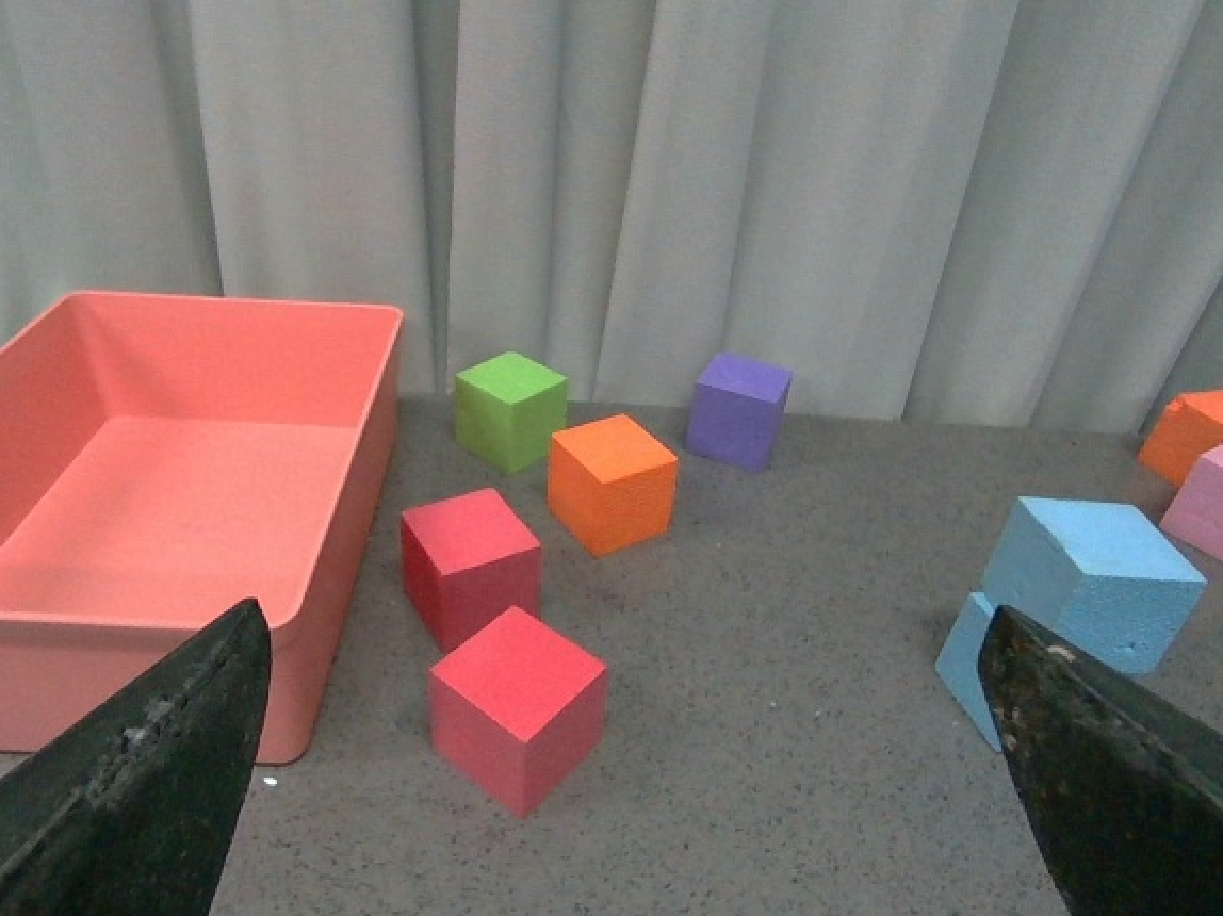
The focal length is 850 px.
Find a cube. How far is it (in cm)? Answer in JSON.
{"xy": [520, 697], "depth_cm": 37.8}
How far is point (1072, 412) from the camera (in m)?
0.747
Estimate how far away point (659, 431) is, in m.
0.698
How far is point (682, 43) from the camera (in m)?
0.557
